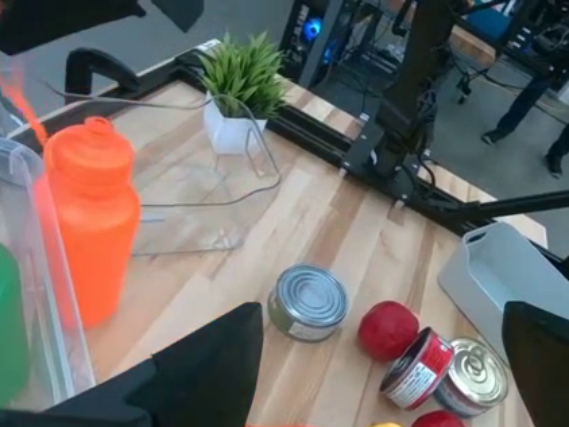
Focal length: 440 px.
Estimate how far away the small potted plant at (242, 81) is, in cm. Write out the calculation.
Real size ≈ 13.6 cm
Edge pixels: (241, 44), (246, 149)
Size in pixels = √((246 − 241)² + (149 − 44)²) = 105 px
Distance from the camera = focal length × real size ÷ size in pixels = 440 × 13.6 ÷ 105 = 57.0 cm
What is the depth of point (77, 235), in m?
0.302
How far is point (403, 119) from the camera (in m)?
0.634
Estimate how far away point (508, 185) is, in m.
2.855
